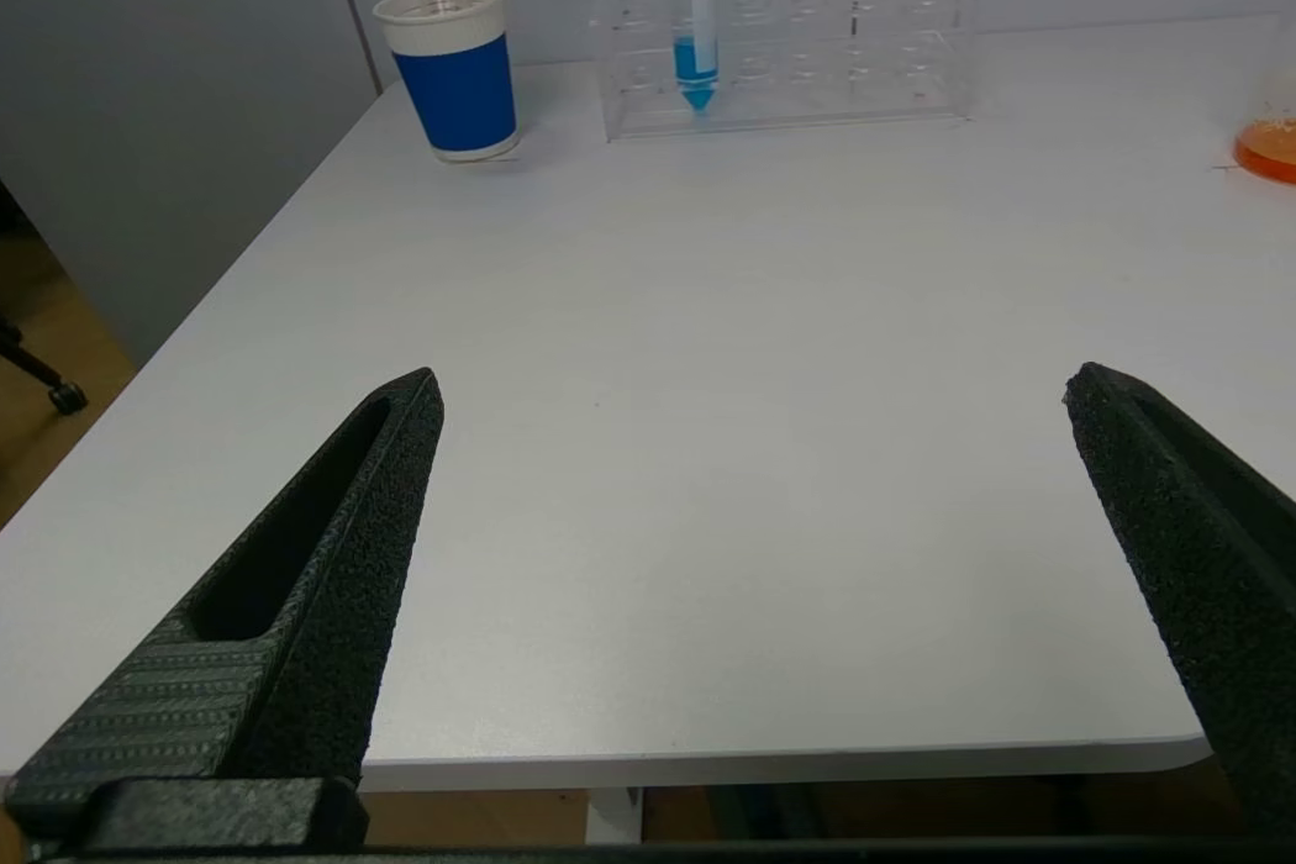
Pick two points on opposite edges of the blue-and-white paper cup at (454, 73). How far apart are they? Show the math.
Physical size ~ 6.3 cm
Endpoints: (404, 79), (508, 67)
Apparent size = sqrt((508 - 404)**2 + (79 - 67)**2) = 105 px
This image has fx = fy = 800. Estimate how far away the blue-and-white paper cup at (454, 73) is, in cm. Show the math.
Distance from the camera = focal length * physical size / apparent size = 800 * 6.3 / 105 = 48.0 cm
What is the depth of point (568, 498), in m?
0.29
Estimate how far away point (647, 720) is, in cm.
22.4
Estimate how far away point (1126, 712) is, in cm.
21.3
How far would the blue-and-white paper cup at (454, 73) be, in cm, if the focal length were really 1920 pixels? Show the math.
Distance from the camera = focal length * physical size / apparent size = 1920 * 6.3 / 105 = 115.2 cm
